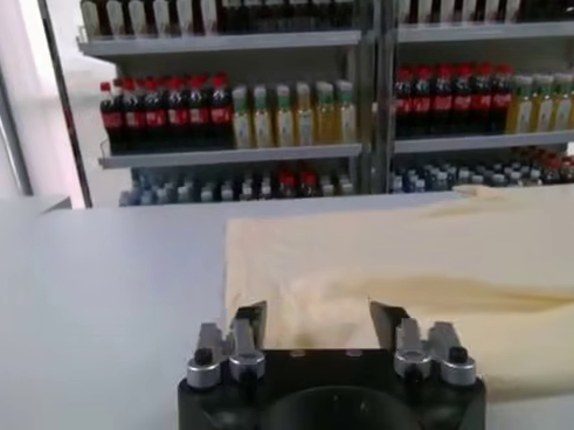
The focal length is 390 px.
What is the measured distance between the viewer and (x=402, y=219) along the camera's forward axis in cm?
46.2

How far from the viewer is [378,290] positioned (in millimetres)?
322

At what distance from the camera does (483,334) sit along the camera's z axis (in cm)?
26.8

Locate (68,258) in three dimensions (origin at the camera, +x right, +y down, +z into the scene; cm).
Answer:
(-22.8, 4.6, 40.3)

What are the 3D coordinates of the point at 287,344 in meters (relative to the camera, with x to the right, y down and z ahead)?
(0.000, 0.093, 0.277)

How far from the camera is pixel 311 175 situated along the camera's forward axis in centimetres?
138.2

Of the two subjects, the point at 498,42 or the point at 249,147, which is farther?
the point at 498,42

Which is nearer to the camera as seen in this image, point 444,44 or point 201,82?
point 201,82

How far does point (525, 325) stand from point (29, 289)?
0.41m

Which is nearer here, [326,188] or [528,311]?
[528,311]

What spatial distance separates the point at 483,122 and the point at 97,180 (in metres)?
1.60

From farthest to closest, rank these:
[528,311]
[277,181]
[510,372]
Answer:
1. [277,181]
2. [528,311]
3. [510,372]

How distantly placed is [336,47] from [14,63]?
4.986 feet

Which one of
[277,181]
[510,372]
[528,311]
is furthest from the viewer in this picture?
[277,181]

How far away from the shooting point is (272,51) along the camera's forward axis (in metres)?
1.52

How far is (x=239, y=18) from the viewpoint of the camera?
4.068 feet

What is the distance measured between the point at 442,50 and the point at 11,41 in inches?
76.10

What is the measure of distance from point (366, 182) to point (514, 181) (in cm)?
56.4

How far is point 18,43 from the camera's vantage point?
1823 mm

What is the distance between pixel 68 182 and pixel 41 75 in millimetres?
531

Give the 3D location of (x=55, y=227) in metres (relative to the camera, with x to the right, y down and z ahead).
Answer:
(-0.294, 0.016, 0.493)

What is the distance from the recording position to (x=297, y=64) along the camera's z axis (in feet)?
5.08

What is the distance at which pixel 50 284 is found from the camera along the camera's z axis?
355 millimetres
